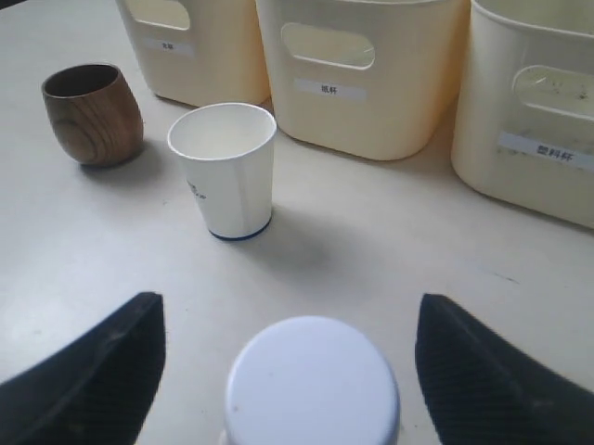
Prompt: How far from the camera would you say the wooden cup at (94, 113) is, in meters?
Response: It's roughly 0.381m from the lens.

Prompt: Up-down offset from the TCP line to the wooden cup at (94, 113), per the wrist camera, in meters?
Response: Just 0.008m up.

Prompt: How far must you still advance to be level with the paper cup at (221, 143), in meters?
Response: Around 0.247m forward.

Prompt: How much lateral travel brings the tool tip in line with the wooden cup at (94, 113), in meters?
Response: Probably 0.163m left.

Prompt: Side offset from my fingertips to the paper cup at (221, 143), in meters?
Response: Looks like 0.054m left.

